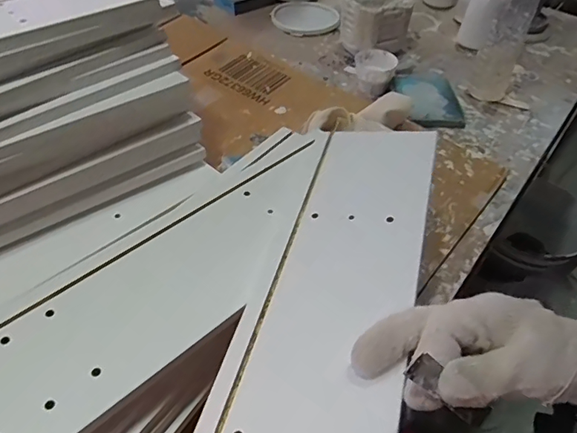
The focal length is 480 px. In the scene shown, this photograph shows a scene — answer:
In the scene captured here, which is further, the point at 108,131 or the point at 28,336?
the point at 108,131

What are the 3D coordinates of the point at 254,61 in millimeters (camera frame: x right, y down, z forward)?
(-53, -244, 771)

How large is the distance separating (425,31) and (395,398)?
0.804m

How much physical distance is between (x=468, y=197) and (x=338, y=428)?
1.258 feet

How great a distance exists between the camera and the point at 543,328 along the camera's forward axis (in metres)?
0.275

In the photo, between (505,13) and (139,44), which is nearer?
(139,44)

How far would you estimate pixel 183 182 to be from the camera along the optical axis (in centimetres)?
56.5

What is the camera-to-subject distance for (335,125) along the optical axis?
1.913ft

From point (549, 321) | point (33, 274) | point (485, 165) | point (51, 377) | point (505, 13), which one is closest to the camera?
point (549, 321)

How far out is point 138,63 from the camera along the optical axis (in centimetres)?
51.8

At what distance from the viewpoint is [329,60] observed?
814 millimetres

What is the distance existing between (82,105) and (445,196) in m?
0.415

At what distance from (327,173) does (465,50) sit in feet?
1.853

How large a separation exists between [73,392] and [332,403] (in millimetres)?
170

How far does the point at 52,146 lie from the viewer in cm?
49.0

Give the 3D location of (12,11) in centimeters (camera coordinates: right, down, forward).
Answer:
(-26.6, -19.7, 48.6)

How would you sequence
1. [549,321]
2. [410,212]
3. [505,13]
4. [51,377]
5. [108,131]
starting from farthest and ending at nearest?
[505,13], [108,131], [410,212], [51,377], [549,321]

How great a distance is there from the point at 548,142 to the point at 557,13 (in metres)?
0.432

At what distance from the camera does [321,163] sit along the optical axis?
461 millimetres

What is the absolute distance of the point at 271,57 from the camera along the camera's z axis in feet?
2.577

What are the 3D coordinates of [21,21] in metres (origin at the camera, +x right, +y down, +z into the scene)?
(-0.244, -0.178, 0.461)

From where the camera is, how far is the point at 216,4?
2.995 ft

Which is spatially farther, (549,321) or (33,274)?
(33,274)
